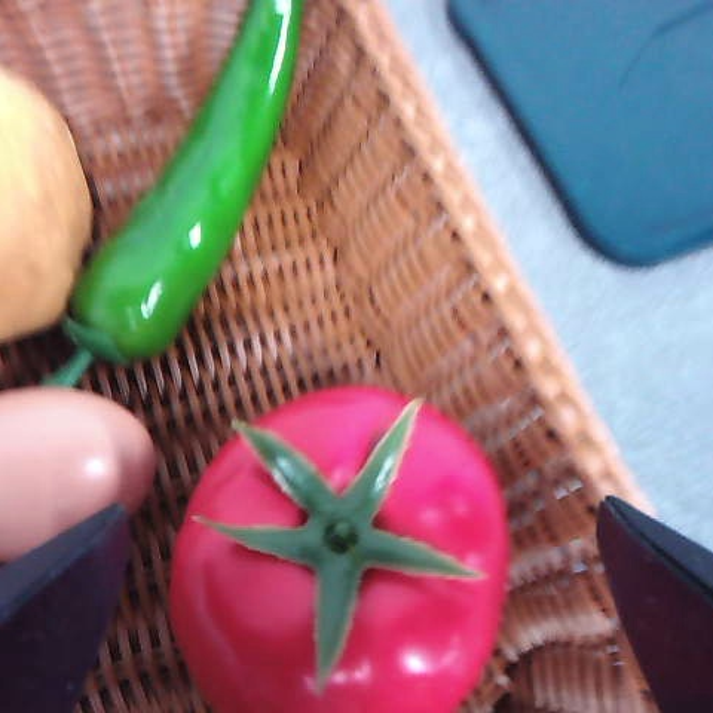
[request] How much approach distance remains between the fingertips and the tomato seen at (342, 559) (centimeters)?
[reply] 0.7 centimeters
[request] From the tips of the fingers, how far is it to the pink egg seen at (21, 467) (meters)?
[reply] 0.094 meters
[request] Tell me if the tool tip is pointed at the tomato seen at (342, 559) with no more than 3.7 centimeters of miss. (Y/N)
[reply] Y
